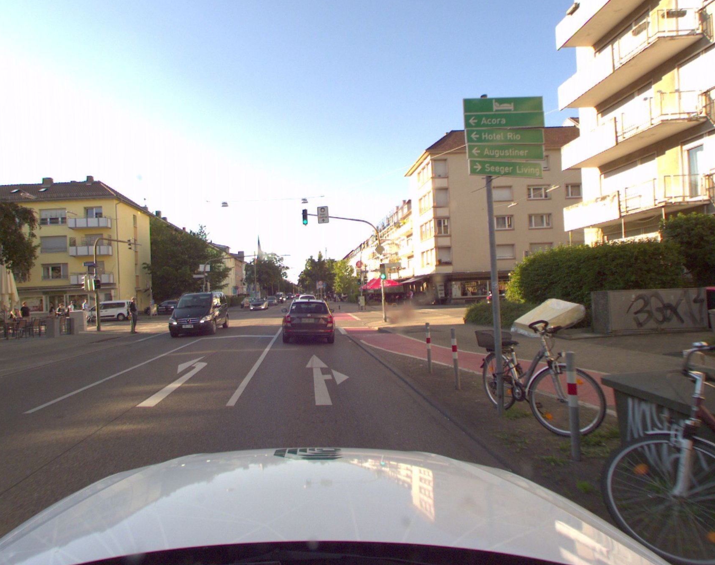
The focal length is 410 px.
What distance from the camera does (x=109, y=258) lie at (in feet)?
125

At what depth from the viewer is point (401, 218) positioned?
57.6 meters

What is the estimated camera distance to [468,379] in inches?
281

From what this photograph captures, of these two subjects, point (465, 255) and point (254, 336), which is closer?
point (254, 336)

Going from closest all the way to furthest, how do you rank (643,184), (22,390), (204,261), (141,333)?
(22,390) < (643,184) < (141,333) < (204,261)

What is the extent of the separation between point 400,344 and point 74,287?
129 feet

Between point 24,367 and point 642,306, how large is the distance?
16134mm

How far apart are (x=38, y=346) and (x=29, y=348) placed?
736 millimetres

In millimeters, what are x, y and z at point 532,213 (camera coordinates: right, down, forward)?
(16245, -6395, 41912)

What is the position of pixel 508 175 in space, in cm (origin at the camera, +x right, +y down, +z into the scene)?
(184, -132, 550)

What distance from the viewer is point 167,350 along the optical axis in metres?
11.8

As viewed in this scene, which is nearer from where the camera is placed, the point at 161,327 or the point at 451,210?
the point at 161,327

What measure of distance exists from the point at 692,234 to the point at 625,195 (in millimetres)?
6218

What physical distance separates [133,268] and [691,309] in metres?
45.2

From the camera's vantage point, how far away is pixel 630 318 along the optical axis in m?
11.8

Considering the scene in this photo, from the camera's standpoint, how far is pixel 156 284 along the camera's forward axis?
4466cm

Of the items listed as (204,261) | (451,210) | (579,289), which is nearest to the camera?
(579,289)

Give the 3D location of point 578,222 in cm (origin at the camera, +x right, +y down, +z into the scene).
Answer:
(943, -255, 1953)

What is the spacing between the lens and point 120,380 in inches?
287

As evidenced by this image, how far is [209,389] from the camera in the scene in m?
6.39

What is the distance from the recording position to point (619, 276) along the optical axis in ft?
43.5

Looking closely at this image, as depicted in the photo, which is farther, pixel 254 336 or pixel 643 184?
pixel 643 184

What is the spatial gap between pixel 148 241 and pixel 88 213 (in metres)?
7.47
